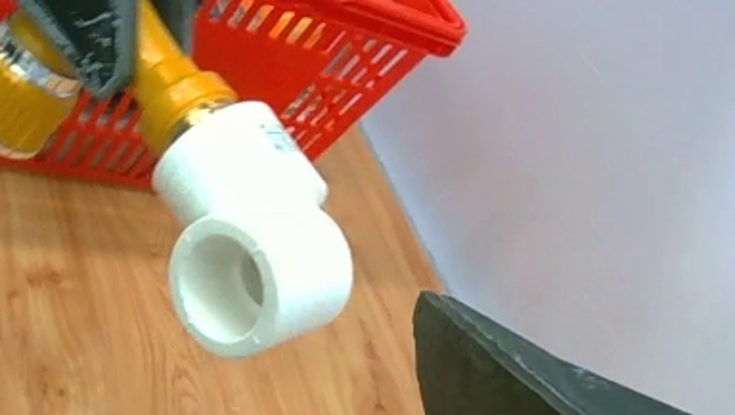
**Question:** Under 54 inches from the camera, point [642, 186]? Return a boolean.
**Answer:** true

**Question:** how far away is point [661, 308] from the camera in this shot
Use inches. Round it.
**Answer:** ~28 inches

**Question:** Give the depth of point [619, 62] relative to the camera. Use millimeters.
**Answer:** ~782 millimeters

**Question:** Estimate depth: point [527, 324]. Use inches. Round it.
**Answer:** ~32 inches

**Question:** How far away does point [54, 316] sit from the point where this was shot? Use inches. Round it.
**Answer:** ~21 inches

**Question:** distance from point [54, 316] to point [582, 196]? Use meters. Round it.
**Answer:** ~0.48 meters

